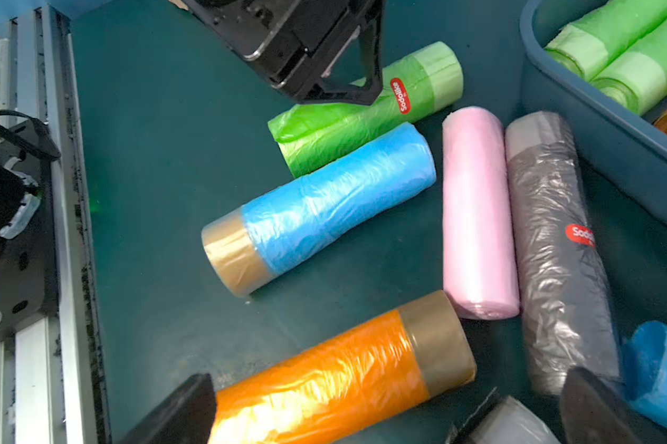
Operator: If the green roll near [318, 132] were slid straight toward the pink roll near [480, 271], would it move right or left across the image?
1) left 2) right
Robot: 2
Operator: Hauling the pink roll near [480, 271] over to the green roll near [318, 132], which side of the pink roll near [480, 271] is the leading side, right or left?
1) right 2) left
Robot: 2
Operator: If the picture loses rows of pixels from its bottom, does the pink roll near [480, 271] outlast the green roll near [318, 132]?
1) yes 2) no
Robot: 2
